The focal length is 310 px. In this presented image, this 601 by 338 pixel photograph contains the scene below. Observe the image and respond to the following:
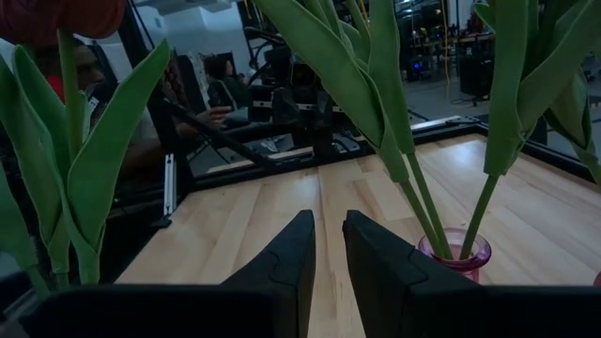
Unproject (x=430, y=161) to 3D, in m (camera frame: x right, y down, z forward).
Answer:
(0.261, -0.019, 0.622)

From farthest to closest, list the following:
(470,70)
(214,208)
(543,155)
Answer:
(470,70) → (214,208) → (543,155)

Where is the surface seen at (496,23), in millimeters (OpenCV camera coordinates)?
(74, -57, 116)

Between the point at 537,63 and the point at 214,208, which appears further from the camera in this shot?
the point at 214,208

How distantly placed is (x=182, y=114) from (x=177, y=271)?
39.9cm

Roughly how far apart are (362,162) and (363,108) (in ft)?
1.923

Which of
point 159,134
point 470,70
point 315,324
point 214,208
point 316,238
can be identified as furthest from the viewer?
point 470,70

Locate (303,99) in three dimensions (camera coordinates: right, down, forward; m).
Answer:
(0.001, -0.127, 0.549)

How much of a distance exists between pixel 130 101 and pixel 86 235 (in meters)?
0.063

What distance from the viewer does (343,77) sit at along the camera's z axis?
110mm

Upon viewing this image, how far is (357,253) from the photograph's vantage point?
88 millimetres

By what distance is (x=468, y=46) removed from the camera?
14.628 ft

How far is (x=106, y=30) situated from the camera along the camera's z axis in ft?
0.367

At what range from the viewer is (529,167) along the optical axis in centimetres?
50.7

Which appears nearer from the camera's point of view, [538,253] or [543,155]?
[538,253]

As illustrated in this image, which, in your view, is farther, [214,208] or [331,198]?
[214,208]

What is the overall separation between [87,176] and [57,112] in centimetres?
3.2

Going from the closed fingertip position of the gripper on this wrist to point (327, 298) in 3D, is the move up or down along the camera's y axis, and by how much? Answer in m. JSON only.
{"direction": "down", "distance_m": 0.123}

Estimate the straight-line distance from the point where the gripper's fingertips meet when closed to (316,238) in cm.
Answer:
35.4

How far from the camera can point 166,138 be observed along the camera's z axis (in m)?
0.723

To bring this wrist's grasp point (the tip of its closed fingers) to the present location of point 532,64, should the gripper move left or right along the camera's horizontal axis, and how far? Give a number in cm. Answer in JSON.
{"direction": "right", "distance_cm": 7.8}

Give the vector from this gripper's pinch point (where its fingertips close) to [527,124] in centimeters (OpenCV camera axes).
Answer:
(7.7, -3.6, 0.8)

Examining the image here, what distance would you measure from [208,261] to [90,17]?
16.00 inches

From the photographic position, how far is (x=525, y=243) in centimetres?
34.6

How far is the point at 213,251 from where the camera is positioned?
1.590 feet

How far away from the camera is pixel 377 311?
72 mm

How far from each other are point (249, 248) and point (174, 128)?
39.9cm
